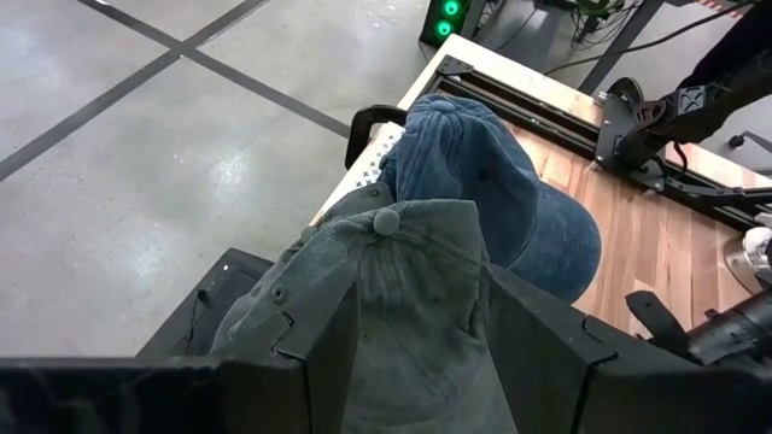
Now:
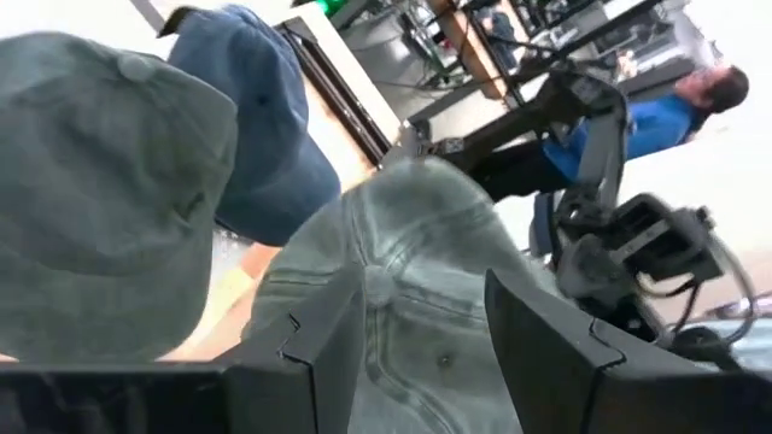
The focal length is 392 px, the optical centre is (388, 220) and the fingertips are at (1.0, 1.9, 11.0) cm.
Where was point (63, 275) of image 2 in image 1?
[398, 428]
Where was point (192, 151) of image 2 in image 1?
[455, 268]
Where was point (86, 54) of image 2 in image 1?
[349, 232]
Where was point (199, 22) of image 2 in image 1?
[411, 141]
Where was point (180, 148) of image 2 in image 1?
[444, 271]
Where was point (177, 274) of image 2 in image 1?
[487, 388]
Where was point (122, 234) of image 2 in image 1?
[429, 376]
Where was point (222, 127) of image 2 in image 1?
[472, 232]
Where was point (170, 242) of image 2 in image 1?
[472, 365]
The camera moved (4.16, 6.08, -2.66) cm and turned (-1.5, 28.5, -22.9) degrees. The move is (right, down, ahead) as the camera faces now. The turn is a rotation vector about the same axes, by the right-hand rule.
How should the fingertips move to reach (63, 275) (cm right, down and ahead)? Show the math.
Match in image 1: (398, 428)
Lens distortion: small
Corrected for the turn = (398, 428) rotated by (1.5, -28.5, 22.9) degrees = (94, 394)
Disparity in y = 394 - 275 = 119 px
Pixels from centre = 394 - 220 = 174 px
Depth = (focal length * move down - pixels from centre * move ahead) / disparity = (392 * 6.08 - 174 * (-2.66)) / 119 = (2383.36 - (-462.84)) / 119 = 2846.2 / 119 = 23.9 cm
Right of the camera ~ -20.1 cm
Down from the camera ~ 3.4 cm
From the fingertips = (right, down, depth) - fingertips = (-20.1, 3.4, 23.9) - (1.0, 1.9, 11.0) = (-21.1, 1.5, 12.9) cm
Would the fingertips close on that exact spot? no
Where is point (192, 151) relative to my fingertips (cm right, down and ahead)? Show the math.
Match in image 1: (455, 268)
Lens distortion: small
Corrected for the turn = (455, 268) rotated by (1.5, -28.5, 22.9) degrees = (236, 243)
Disparity in y = 243 - 151 = 92 px
Pixels from centre = 243 - 220 = 23 px
Depth = (focal length * move down - pixels from centre * move ahead) / disparity = (392 * 6.08 - 23 * (-2.66)) / 92 = (2383.36 - (-61.18)) / 92 = 2444.54 / 92 = 26.6 cm
Right of the camera ~ -13.5 cm
Down from the camera ~ -4.7 cm
From the fingertips = (right, down, depth) - fingertips = (-13.5, -4.7, 26.6) - (1.0, 1.9, 11.0) = (-14.5, -6.6, 15.6) cm
Would the fingertips close on that exact spot? no
